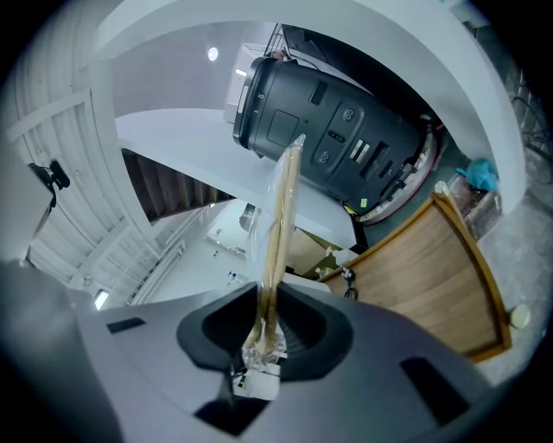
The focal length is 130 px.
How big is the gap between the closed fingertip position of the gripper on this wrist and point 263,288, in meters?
0.005

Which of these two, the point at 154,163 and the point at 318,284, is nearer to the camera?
the point at 318,284

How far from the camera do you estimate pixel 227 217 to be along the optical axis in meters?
3.727

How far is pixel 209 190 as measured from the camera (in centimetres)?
225.8

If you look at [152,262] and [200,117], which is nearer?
[200,117]

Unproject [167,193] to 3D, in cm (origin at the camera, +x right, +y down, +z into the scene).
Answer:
(-153.4, -40.9, 162.3)

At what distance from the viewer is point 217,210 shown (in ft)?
12.316

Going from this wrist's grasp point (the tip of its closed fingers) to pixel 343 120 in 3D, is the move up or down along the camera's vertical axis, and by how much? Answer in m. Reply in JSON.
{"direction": "up", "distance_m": 0.498}

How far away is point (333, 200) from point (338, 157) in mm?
466

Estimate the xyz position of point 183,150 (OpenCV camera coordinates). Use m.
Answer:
(-0.638, -0.519, 0.786)

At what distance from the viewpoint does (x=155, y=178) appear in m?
1.336

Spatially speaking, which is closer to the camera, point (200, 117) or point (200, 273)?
point (200, 117)

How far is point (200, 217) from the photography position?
3.244 m

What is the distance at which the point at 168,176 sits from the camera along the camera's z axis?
1.493 meters

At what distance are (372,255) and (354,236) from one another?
1.779 ft

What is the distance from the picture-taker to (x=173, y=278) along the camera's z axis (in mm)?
2331

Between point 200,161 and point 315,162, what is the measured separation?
702 mm

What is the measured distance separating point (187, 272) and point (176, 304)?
325.2cm

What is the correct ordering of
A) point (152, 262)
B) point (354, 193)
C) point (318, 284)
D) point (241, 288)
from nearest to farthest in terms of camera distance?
point (241, 288)
point (318, 284)
point (354, 193)
point (152, 262)

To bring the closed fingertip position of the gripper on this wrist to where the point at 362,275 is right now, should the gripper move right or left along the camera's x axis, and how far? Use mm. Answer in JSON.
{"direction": "right", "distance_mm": 260}

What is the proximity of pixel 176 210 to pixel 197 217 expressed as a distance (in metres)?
1.077

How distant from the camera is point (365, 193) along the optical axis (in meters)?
0.615

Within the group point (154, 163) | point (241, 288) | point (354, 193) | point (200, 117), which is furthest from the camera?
point (200, 117)

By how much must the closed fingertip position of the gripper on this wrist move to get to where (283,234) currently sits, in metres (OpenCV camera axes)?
(0.018, -0.042, 0.004)

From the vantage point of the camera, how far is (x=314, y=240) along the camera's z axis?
0.770 metres

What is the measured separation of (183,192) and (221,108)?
227.6cm

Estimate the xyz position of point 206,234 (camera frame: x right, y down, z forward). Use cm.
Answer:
(-172.5, 35.0, 327.9)
